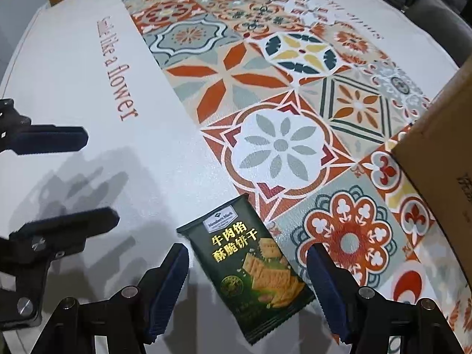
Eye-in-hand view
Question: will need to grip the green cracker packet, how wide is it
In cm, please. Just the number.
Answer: 5

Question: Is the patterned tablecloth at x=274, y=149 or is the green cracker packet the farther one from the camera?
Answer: patterned tablecloth

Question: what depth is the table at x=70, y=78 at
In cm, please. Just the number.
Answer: 20

